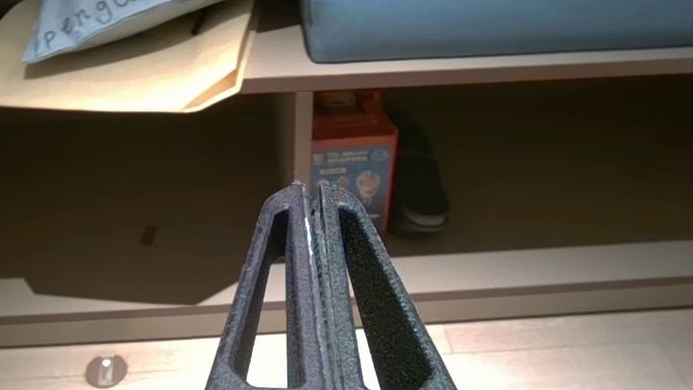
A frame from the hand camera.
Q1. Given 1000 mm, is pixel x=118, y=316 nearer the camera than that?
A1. yes

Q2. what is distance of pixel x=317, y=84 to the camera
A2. 68.2 cm

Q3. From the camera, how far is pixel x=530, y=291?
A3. 95.1 cm

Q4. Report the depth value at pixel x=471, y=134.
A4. 123.7 cm

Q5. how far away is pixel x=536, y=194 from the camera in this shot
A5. 110.7 cm

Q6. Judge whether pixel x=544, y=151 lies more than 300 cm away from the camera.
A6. no

